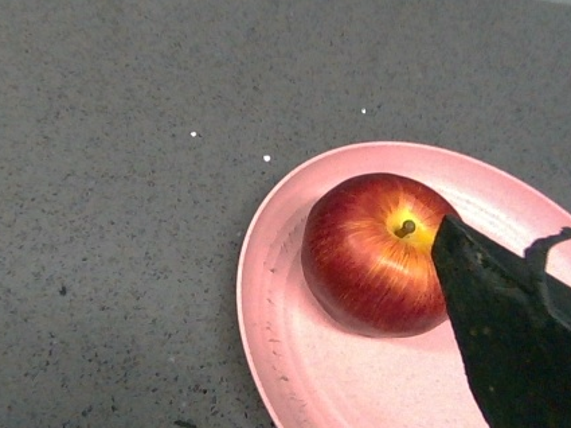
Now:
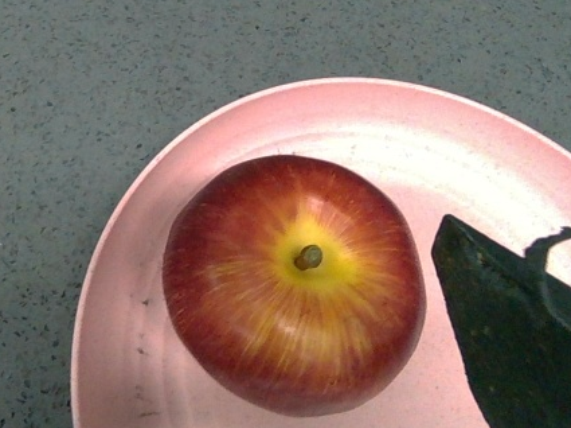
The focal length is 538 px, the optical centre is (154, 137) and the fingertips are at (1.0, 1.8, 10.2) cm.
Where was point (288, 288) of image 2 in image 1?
[396, 240]
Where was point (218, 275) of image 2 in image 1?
[354, 227]
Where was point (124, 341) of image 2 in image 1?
[259, 291]
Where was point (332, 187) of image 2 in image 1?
[420, 192]
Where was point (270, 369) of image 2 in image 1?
[383, 285]
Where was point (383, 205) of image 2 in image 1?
[450, 207]
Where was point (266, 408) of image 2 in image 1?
[365, 332]
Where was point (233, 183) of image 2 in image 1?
[360, 181]
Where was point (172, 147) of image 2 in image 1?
[299, 169]
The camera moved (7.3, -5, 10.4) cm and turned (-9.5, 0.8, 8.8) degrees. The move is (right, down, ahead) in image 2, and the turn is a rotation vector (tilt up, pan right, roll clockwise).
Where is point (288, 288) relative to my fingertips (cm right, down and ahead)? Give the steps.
Same point in image 1: (396, 240)
Lens distortion: small
With the camera's turn undone = (396, 240) rotated by (9.5, -0.8, -8.8) degrees = (390, 113)
Parallax in y = 113 − 288 = -175 px
Pixels from centre = 113 − 137 = -24 px
Depth = (focal length × move down − pixels from centre × move ahead) / parallax = (538 × (-5) − (-24) × 10.4) / (-175) = (-2690 − (-249.6)) / (-175) = -2440.4 / (-175) = 13.9 cm
Right of the camera = (x − centre x) × depth / focal length = (288 − 154) × 13.9 / 538 = 3.5 cm
Down from the camera = (y − centre y) × depth / focal length = (288 − 137) × 13.9 / 538 = 3.9 cm
From the fingertips = (right, down, depth) − fingertips = (3.5, 3.9, 13.9) − (1.0, 1.8, 10.2) = (2.5, 2.1, 3.7) cm
Between the fingers? no
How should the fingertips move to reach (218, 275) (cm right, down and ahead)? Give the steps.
Same point in image 1: (354, 227)
Lens distortion: small
With the camera's turn undone = (354, 227) rotated by (9.5, -0.8, -8.8) degrees = (348, 107)
Parallax in y = 107 − 275 = -168 px
Pixels from centre = 107 − 137 = -30 px
Depth = (focal length × move down − pixels from centre × move ahead) / parallax = (538 × (-5) − (-30) × 10.4) / (-168) = (-2690 − (-312)) / (-168) = -2378 / (-168) = 14.2 cm
Right of the camera = (x − centre x) × depth / focal length = (218 − 154) × 14.2 / 538 = 1.7 cm
Down from the camera = (y − centre y) × depth / focal length = (275 − 137) × 14.2 / 538 = 3.6 cm
From the fingertips = (right, down, depth) − fingertips = (1.7, 3.6, 14.2) − (1.0, 1.8, 10.2) = (0.7, 1.8, 4.0) cm
Between the fingers? no
